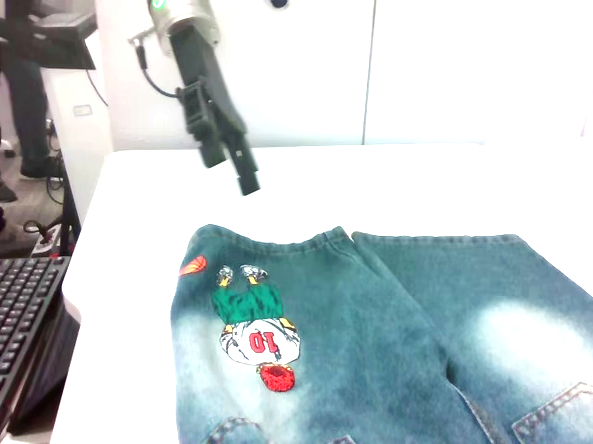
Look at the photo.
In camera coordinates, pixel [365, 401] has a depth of 38 cm.
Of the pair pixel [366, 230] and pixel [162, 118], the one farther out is pixel [162, 118].
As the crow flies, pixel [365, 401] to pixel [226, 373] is 10 cm.
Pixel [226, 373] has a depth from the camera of 40 cm.
